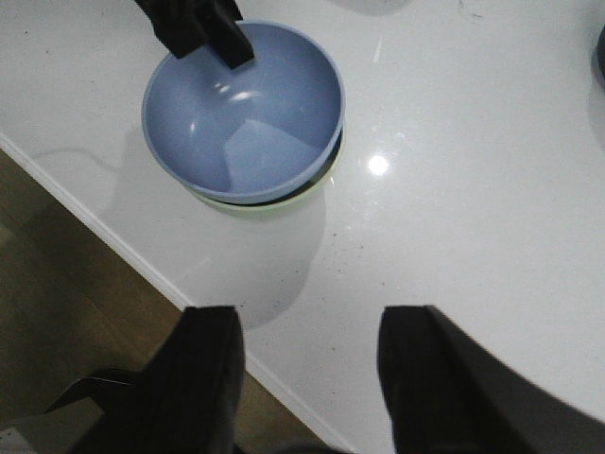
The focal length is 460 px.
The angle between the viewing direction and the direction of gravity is 24°.
